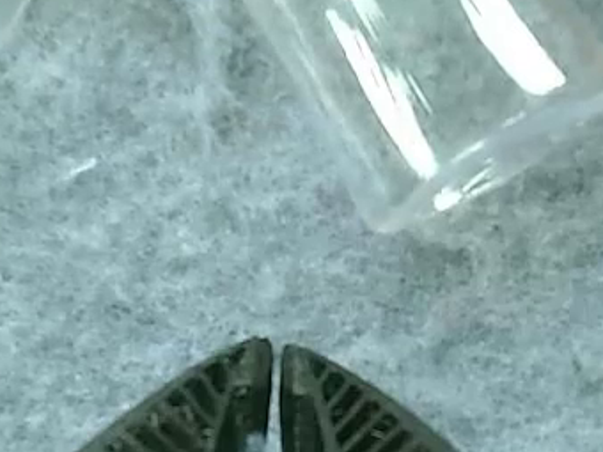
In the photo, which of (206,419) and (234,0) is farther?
(234,0)

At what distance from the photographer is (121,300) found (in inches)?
5.63

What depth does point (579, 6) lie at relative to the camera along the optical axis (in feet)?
0.465

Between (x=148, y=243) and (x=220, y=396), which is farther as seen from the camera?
(x=148, y=243)

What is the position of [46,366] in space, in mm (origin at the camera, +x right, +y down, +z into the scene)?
(-45, 25, 143)

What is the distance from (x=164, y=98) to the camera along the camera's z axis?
0.147 metres

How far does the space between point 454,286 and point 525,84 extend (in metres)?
0.038

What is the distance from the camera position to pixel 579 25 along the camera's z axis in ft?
0.464

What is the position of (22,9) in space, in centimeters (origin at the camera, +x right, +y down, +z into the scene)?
(-5.3, -4.1, 15.3)

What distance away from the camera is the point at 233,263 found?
0.142m

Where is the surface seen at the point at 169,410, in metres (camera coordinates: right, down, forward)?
(-0.018, 0.025, 0.108)

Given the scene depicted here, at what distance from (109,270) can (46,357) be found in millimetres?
18

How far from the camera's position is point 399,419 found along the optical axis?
0.107m

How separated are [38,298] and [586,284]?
3.78 inches

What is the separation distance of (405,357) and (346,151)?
3.8 cm

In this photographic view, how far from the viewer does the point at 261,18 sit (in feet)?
0.484

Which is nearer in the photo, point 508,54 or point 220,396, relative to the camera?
point 220,396

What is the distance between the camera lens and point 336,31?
14.6 cm

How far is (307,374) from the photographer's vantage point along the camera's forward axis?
0.377ft

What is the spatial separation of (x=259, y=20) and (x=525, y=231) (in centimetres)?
6.2

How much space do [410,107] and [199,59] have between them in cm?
4.0
